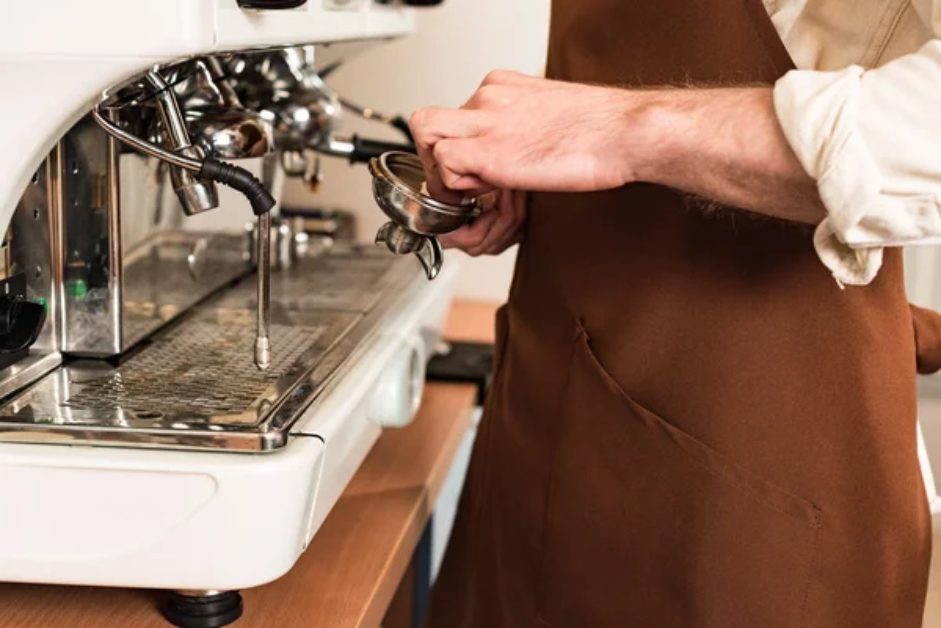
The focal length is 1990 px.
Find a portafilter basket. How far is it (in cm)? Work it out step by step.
Pixel: (414, 209)
Endpoints: (381, 156), (443, 262)
Apparent size = √((443 − 381)² + (262 − 156)²) = 123 px
True size ≈ 8.9 cm
Depth = focal length × true size ÷ apparent size = 1990 × 8.9 ÷ 123 = 144.0 cm
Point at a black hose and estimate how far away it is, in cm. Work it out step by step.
Pixel: (239, 182)
Endpoints: (203, 162), (273, 206)
Apparent size = √((273 − 203)² + (206 − 162)²) = 83 px
True size ≈ 5.9 cm
Depth = focal length × true size ÷ apparent size = 1990 × 5.9 ÷ 83 = 141.5 cm
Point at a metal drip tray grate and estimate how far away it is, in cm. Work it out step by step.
Pixel: (195, 372)
Endpoints: (66, 404), (323, 332)
Apparent size = √((323 − 66)² + (404 − 332)²) = 267 px
True size ≈ 20.4 cm
Depth = focal length × true size ÷ apparent size = 1990 × 20.4 ÷ 267 = 152.0 cm
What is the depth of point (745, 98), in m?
1.299
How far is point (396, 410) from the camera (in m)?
1.697
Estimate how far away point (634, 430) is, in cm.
150.6
